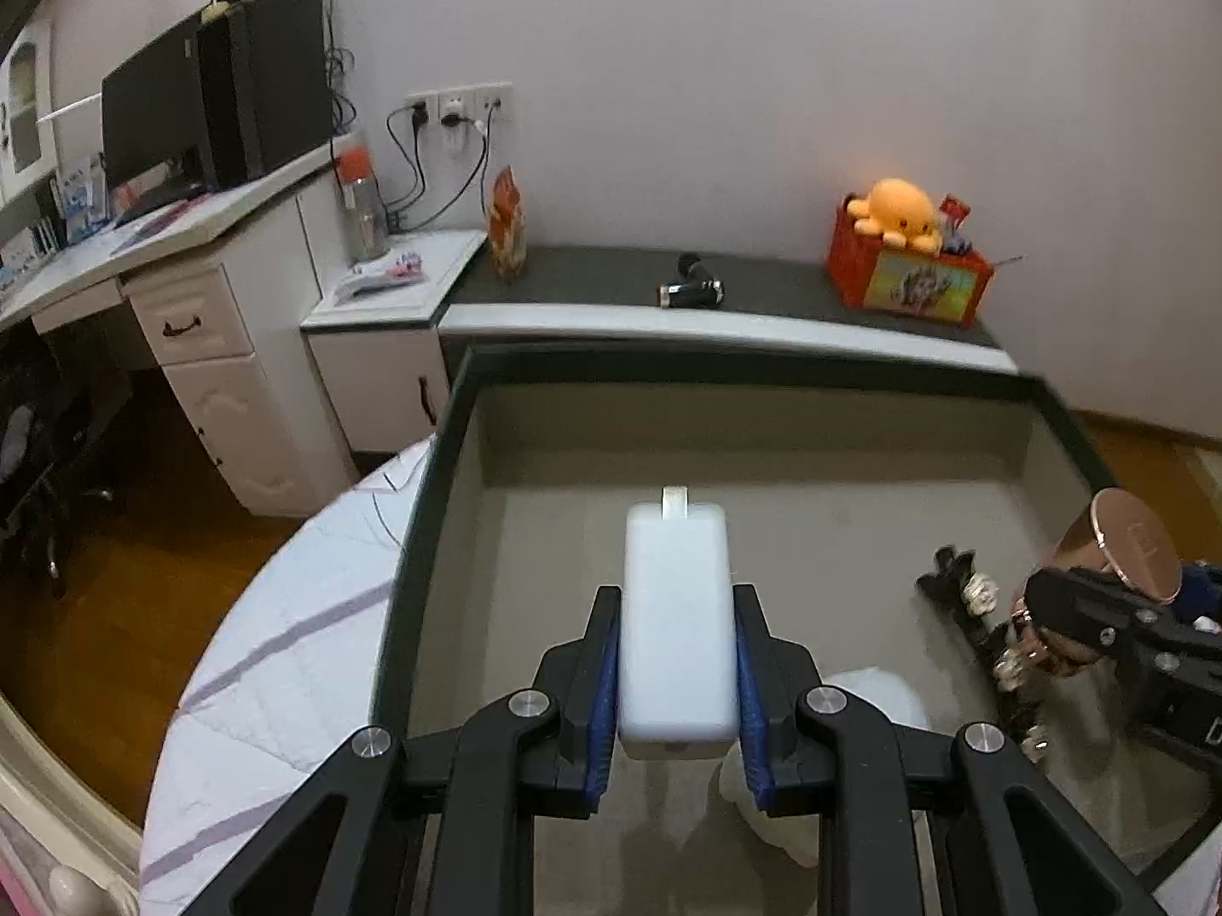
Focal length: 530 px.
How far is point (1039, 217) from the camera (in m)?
1.021
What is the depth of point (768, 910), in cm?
11.3
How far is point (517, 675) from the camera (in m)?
0.163
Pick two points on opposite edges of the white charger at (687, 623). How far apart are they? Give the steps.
True size ≈ 2.1 cm
Opposite edges: (622, 623), (734, 623)
Apparent size = 734 − 622 = 112 px
